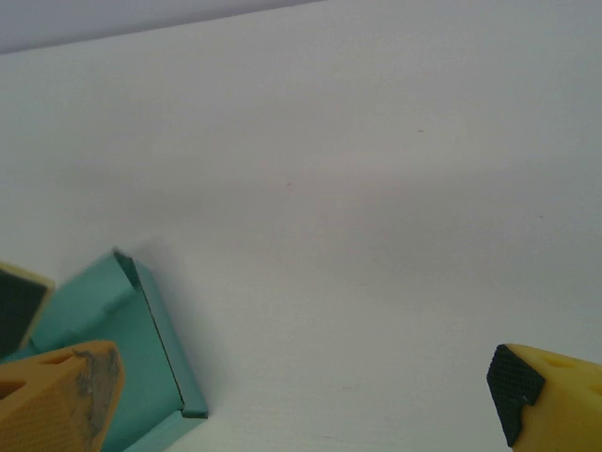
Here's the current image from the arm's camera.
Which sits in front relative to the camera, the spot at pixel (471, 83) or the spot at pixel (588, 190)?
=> The spot at pixel (588, 190)
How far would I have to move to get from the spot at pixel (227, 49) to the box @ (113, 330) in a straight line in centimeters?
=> 36.0 cm
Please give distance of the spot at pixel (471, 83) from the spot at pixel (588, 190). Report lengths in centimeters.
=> 14.7 cm
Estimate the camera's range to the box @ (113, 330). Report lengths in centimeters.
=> 33.1 cm
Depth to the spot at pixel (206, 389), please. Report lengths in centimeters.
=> 29.0 cm
